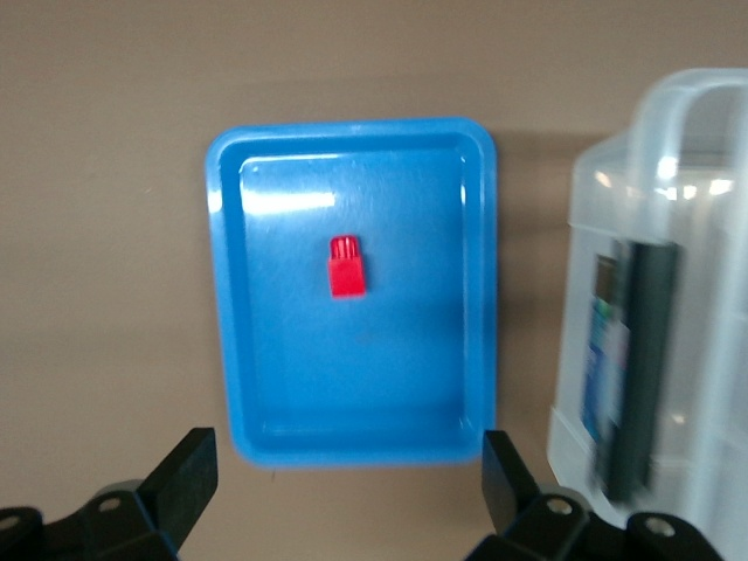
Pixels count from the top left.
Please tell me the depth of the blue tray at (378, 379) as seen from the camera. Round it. 19in.
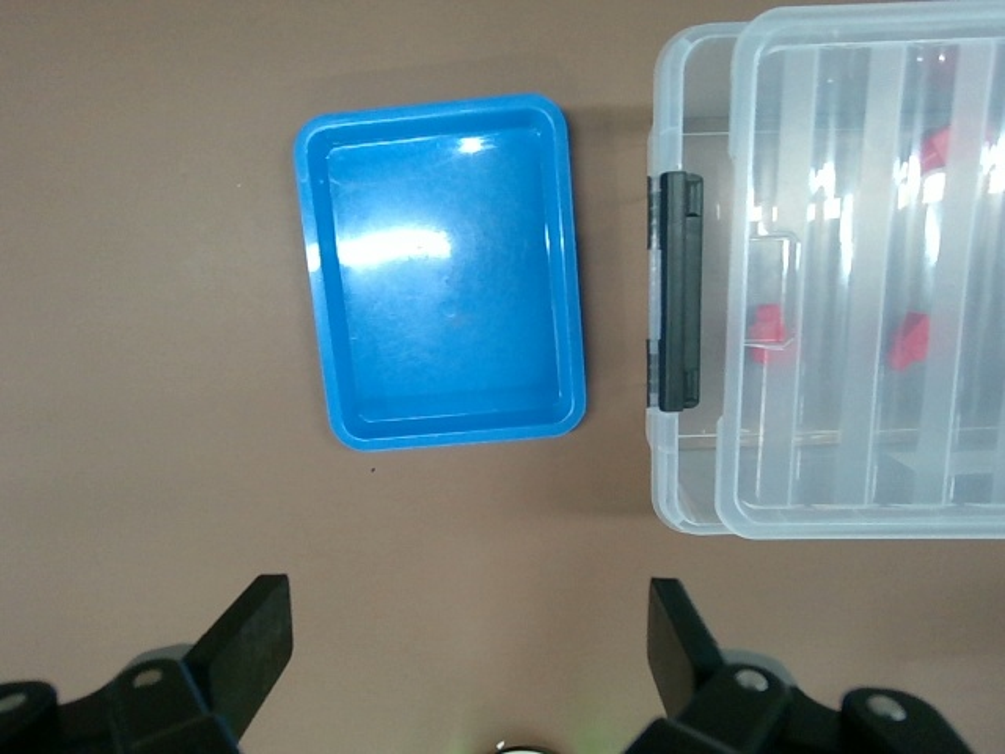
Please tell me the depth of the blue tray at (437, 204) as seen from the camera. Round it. 24in.
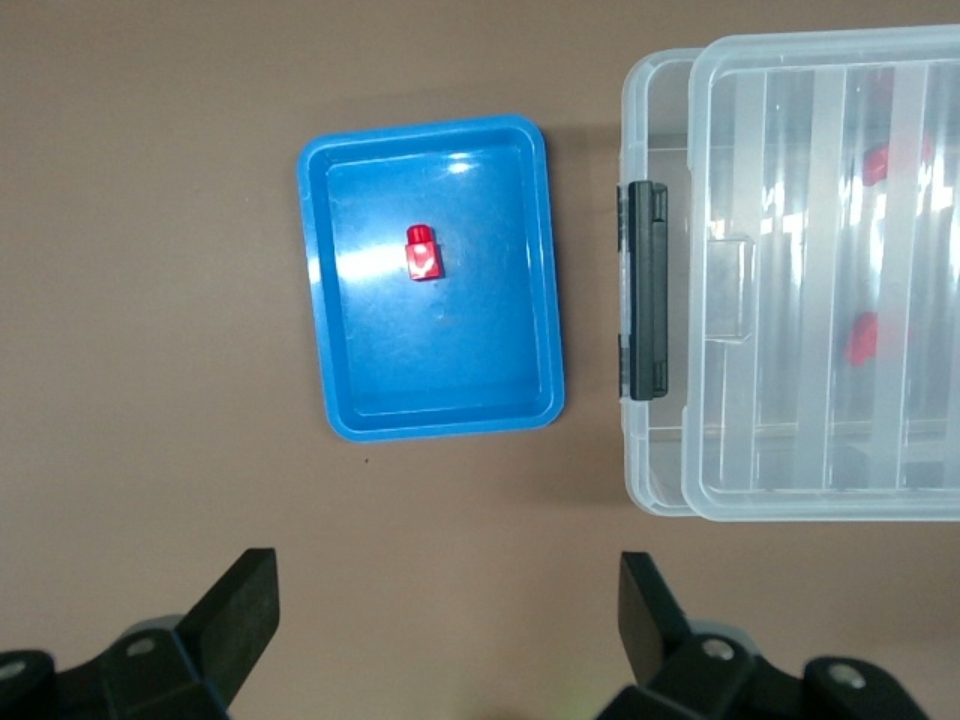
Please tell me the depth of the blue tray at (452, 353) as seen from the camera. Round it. 26in.
